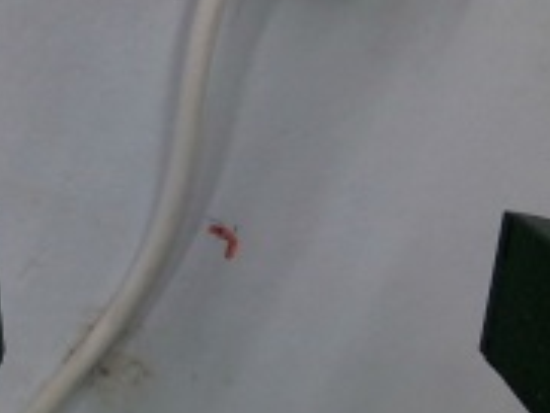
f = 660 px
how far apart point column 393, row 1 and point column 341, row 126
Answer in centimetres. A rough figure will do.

Around 4 centimetres, point to point.

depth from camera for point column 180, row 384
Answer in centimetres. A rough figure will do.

Around 20 centimetres.

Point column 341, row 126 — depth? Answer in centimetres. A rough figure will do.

Roughly 20 centimetres.

